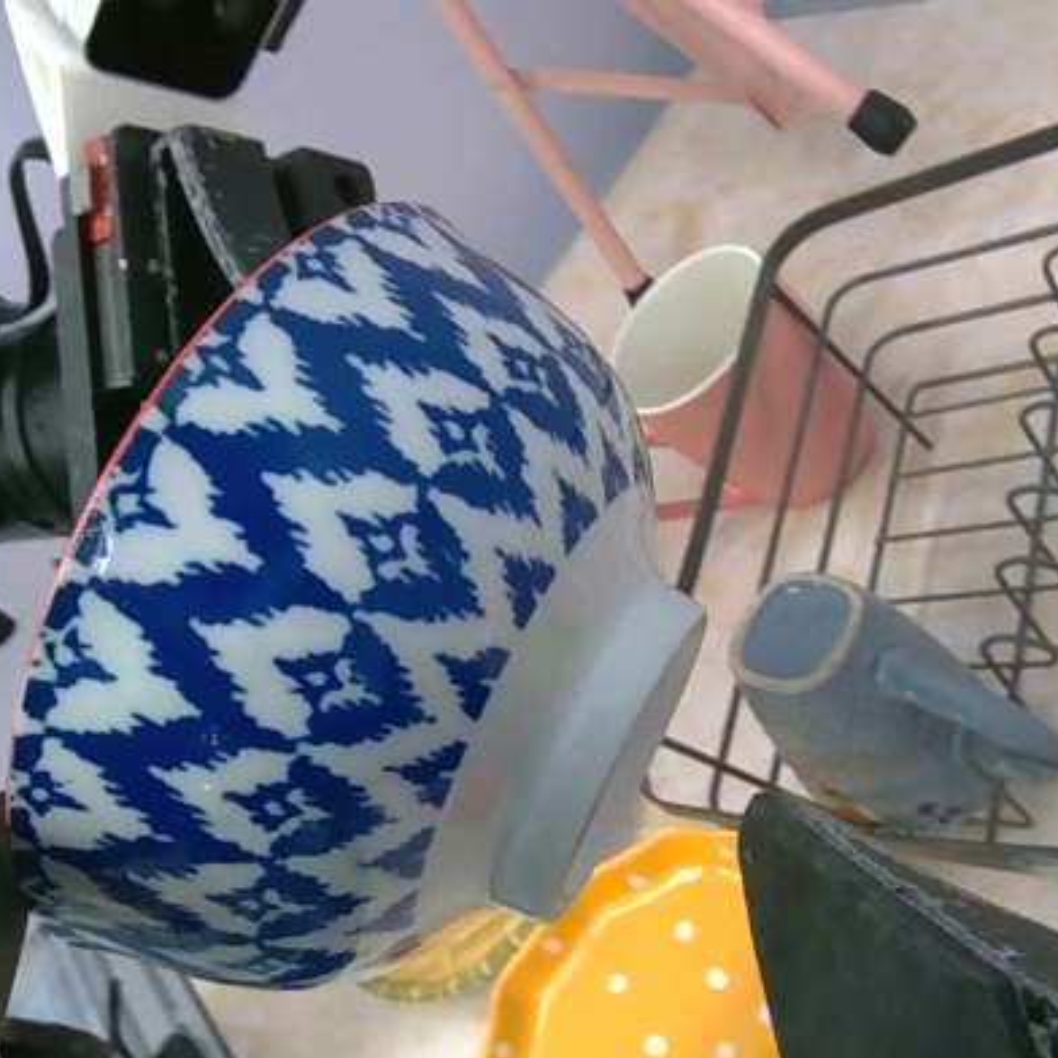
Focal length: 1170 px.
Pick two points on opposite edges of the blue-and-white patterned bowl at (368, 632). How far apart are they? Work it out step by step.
Physical size: about 9.2 cm
Edge pixels: (229, 981), (513, 275)
Apparent size = sqrt((513 - 229)^2 + (981 - 275)^2) = 761 px
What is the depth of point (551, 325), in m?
0.143
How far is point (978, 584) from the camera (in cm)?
45.9
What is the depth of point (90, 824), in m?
0.122
